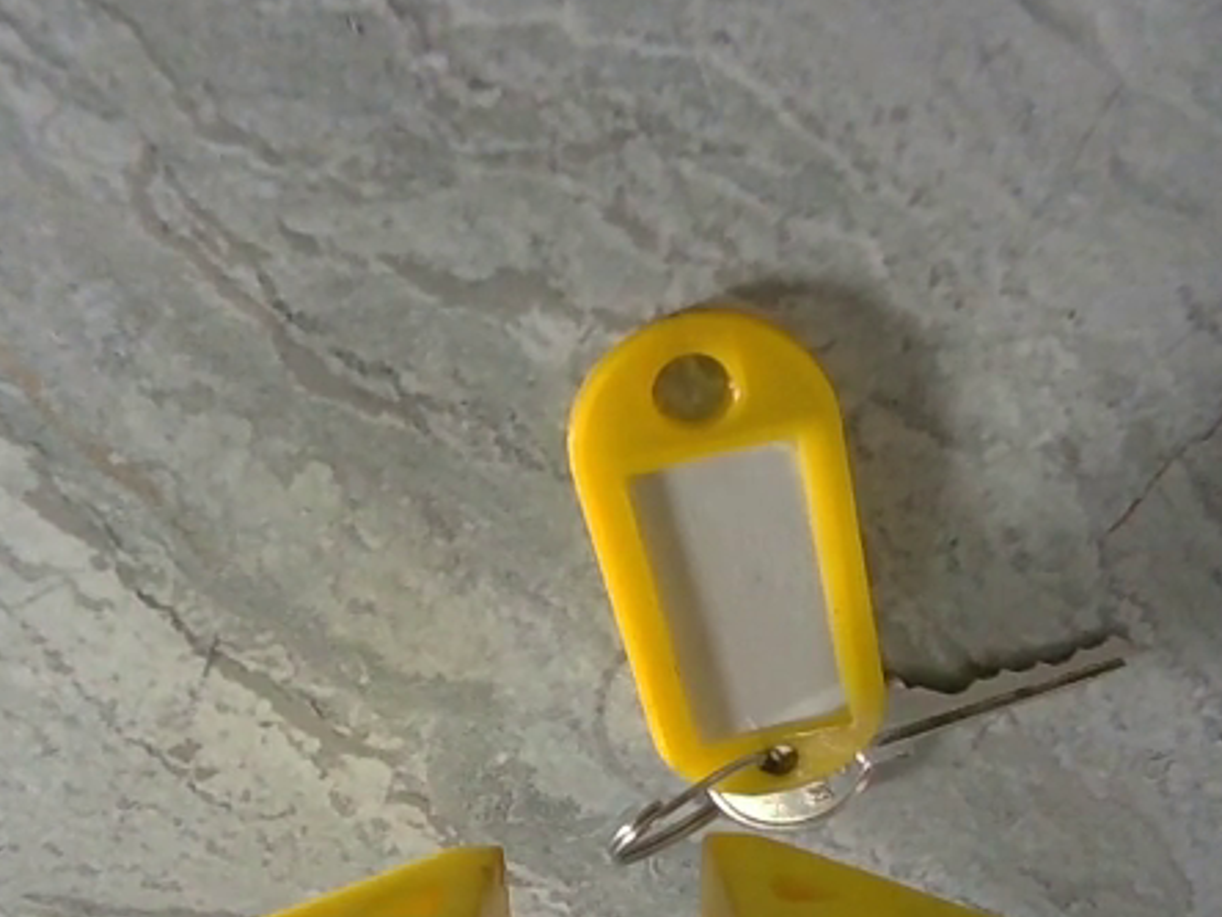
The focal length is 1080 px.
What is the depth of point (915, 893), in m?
0.08
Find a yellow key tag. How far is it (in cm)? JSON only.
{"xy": [705, 430], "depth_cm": 8.6}
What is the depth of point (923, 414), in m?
0.09
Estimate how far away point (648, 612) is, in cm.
9.3
